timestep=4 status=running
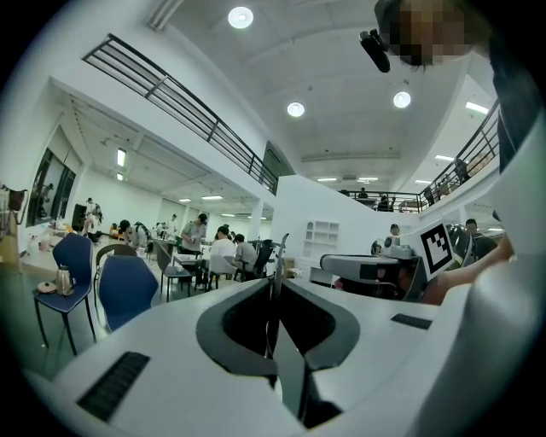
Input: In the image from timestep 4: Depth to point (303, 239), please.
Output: 434 centimeters.
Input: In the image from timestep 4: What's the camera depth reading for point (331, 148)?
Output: 628 centimeters.
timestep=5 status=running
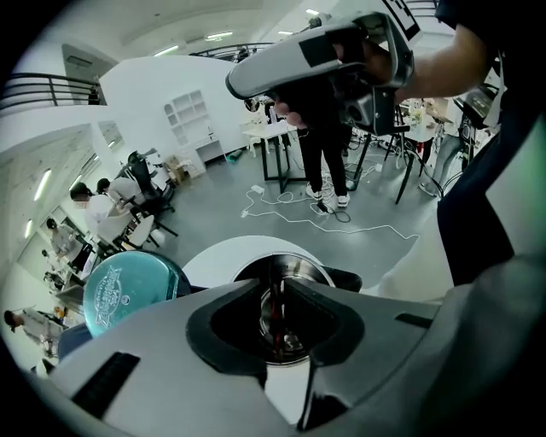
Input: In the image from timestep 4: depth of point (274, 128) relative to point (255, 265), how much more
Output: 236 centimeters.
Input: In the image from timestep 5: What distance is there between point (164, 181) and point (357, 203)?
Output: 403 centimeters.
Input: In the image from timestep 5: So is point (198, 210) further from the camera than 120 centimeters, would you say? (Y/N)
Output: Y.
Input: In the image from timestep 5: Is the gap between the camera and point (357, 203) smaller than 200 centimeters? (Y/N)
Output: Y.
